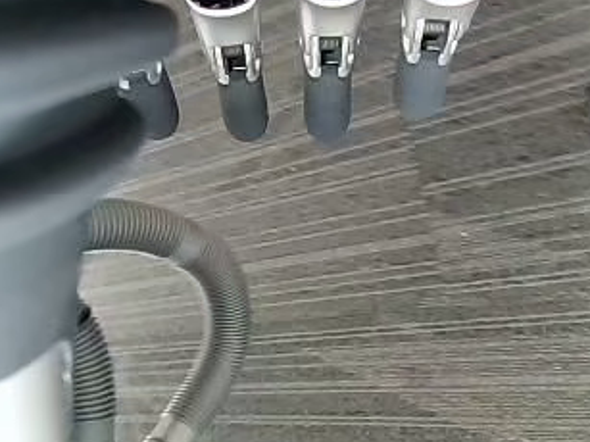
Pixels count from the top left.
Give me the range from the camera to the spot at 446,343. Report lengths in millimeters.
653 millimeters.

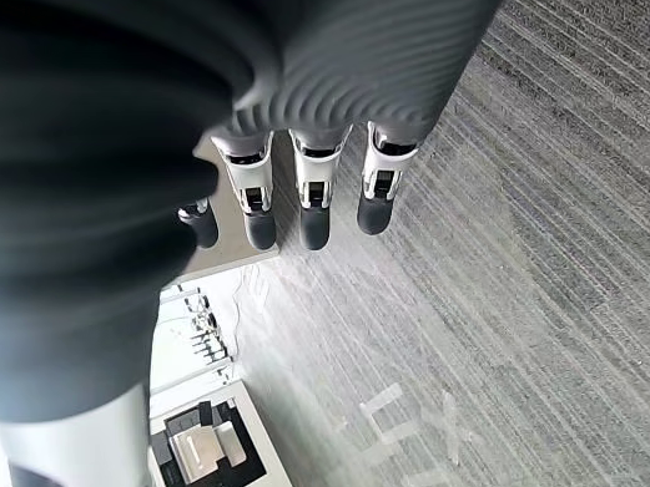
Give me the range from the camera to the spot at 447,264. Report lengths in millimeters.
952 millimeters.

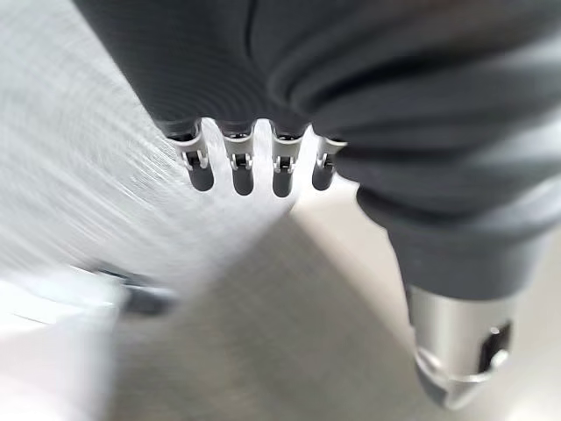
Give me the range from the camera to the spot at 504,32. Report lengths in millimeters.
48 millimeters.

